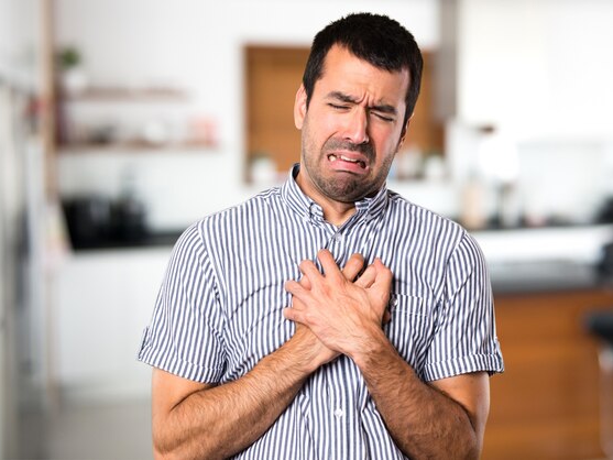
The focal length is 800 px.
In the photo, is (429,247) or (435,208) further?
(435,208)

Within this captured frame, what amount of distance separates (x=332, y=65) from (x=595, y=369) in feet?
9.67

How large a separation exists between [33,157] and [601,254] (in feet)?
9.80

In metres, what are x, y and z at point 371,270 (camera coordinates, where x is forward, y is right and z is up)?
(1.37, 0.11, -0.07)

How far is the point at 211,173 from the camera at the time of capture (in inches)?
230

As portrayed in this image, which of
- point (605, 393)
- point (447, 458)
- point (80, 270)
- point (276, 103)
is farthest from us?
point (276, 103)

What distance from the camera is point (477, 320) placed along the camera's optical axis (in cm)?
144

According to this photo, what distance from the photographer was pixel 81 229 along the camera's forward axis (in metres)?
5.31

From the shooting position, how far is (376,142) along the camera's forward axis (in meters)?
1.35

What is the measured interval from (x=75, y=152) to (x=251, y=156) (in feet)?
4.09

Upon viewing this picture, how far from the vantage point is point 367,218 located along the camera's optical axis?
1442 mm

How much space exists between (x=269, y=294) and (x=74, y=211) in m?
4.28

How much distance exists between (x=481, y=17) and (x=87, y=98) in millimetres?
2844

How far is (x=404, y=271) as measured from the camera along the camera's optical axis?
4.68 feet

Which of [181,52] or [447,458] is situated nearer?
[447,458]

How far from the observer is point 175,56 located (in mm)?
5669

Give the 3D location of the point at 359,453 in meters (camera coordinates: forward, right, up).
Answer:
(1.34, 0.09, -0.38)

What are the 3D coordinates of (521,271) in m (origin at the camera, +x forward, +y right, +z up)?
(4.32, 1.17, -0.22)

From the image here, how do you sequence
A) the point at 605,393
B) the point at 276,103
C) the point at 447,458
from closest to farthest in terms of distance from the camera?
the point at 447,458
the point at 605,393
the point at 276,103

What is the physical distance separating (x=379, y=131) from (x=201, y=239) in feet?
1.19

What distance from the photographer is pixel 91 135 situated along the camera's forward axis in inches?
220

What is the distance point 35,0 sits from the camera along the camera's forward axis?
15.6ft

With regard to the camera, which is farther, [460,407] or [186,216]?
[186,216]
